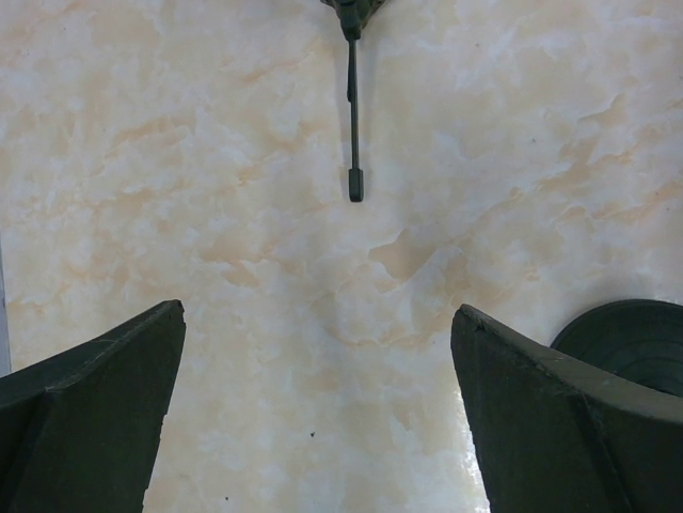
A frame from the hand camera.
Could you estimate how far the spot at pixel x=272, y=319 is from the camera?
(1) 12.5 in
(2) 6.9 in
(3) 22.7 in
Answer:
1
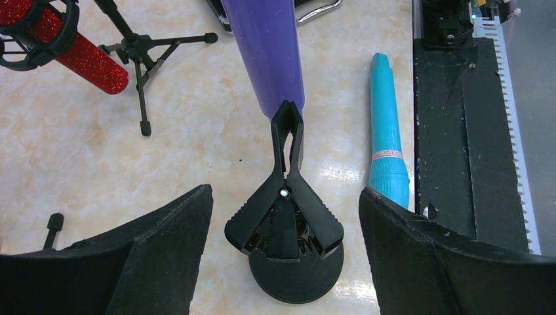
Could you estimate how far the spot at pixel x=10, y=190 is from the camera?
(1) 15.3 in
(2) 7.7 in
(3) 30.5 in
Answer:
1
